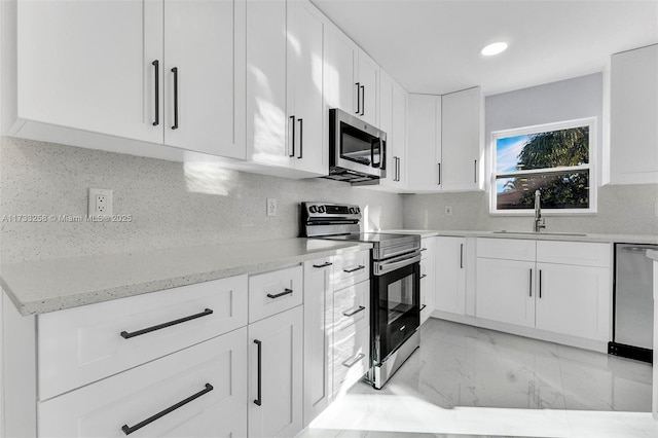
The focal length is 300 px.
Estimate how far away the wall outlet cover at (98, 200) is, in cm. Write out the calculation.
Edge pixels: (100, 188), (100, 216)
True span ≈ 11.3 cm
Apparent span = 216 − 188 = 28 px
Depth = focal length × true span ÷ apparent span = 300 × 11.3 ÷ 28 = 121.1 cm
